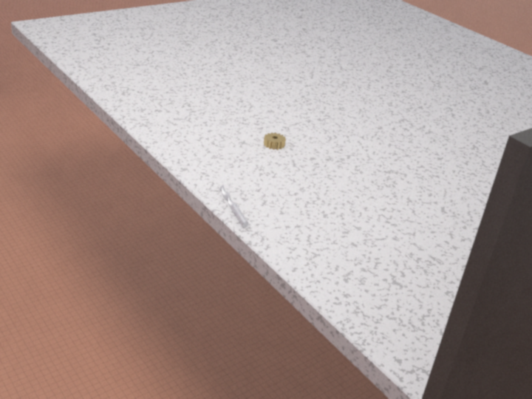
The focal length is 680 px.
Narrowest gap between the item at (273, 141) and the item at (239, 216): 15.6 centimeters
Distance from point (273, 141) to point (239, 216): 22.7 centimeters
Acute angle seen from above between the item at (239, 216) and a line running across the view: 67 deg
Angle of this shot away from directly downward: 57 deg
